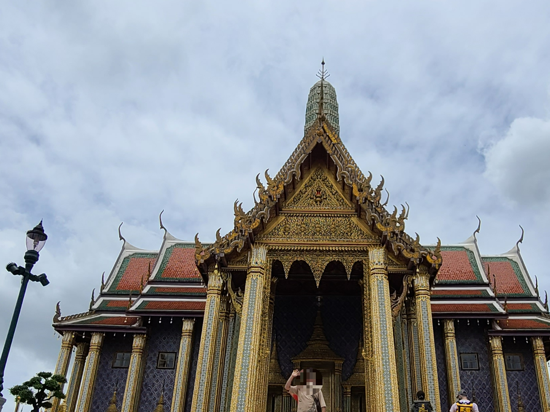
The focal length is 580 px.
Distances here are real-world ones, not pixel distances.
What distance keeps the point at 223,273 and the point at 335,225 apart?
2.46 m

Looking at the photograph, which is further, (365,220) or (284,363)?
(284,363)

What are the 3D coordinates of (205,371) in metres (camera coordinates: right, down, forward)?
(-1.33, 3.30, 11.42)

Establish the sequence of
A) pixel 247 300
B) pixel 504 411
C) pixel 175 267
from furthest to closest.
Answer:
pixel 175 267
pixel 504 411
pixel 247 300

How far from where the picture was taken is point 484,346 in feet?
50.0

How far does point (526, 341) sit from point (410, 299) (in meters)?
5.72

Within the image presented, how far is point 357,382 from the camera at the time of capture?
524 inches

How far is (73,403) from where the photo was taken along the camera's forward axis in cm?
1519

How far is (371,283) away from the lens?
427 inches

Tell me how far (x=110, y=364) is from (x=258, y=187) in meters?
7.46

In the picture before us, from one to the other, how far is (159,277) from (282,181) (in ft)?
24.0

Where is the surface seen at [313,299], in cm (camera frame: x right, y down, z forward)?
(103, 241, 1458)

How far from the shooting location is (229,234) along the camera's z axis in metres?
11.7

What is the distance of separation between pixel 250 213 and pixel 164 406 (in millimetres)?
6486

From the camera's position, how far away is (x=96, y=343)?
1587 cm

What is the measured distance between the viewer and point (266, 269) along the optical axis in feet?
37.0

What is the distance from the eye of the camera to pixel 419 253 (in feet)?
36.7

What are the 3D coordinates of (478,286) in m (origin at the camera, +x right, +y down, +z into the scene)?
(6.10, 2.41, 16.57)

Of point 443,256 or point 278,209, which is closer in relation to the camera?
point 278,209

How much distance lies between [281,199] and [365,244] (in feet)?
6.56

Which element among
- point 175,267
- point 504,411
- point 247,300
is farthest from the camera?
point 175,267

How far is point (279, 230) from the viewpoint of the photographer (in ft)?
38.4

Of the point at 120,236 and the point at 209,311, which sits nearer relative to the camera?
the point at 209,311
